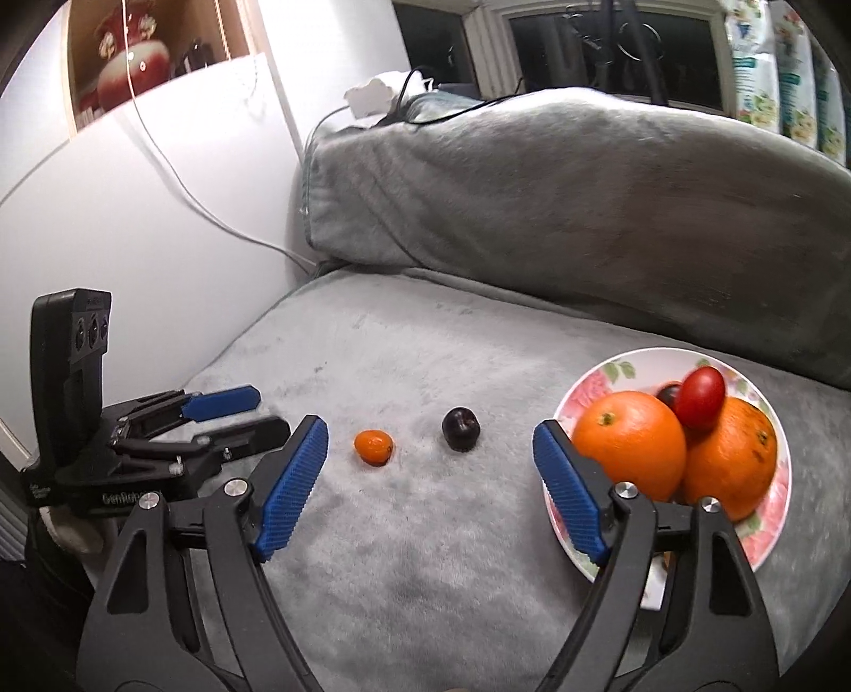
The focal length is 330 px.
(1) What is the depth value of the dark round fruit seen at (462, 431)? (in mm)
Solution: The camera is 211 millimeters from the dark round fruit seen at (462, 431).
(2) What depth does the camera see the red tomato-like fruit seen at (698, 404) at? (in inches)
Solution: The depth is 4.6 inches.
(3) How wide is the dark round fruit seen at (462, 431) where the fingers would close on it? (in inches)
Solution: Best guess: 1.0 inches.
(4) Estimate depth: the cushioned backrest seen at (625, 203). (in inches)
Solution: I'd say 8.0 inches.
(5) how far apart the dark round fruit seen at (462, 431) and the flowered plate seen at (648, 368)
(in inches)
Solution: Roughly 5.6 inches in a straight line.
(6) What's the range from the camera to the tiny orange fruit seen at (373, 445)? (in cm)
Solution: That's 22.0 centimeters.
